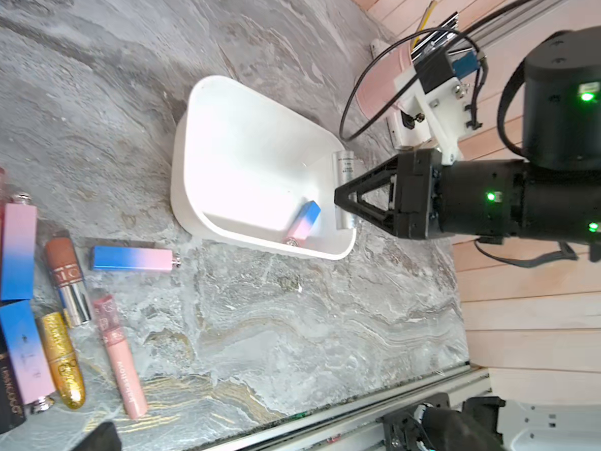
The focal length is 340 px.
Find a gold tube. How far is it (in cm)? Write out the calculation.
Position in the image: (60, 353)
Endpoints: (47, 314), (77, 408)
Size in pixels = sqrt((77 - 47)**2 + (408 - 314)**2) = 99 px
Actual size ~ 7.2 cm
Depth = focal length * actual size / size in pixels = 340 * 7.2 / 99 = 24.7 cm
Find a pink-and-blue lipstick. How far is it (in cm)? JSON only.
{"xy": [301, 228], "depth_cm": 44.0}
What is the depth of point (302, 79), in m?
0.535
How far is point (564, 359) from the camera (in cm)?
66.9
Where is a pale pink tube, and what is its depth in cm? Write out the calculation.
Position in the image: (107, 314)
Endpoints: (101, 298), (139, 417)
Size in pixels = sqrt((139 - 101)**2 + (417 - 298)**2) = 125 px
Actual size ~ 10.1 cm
Depth = focal length * actual size / size in pixels = 340 * 10.1 / 125 = 27.5 cm
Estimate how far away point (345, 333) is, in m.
0.488
